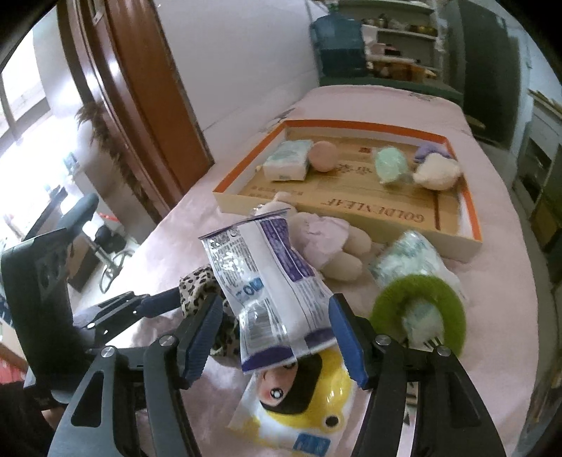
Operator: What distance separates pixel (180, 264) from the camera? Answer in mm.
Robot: ~229 millimetres
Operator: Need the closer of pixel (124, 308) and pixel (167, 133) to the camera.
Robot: Pixel (124, 308)
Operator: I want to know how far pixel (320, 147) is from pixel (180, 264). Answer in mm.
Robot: ~222 millimetres
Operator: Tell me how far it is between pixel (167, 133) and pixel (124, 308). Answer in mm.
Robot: ~263 millimetres
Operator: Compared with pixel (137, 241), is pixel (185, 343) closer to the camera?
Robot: Yes
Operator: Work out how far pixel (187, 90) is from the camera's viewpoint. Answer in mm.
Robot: ~276 millimetres
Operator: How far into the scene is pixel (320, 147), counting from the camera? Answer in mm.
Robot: ~254 millimetres
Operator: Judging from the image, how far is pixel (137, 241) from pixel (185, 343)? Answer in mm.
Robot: ~852 millimetres
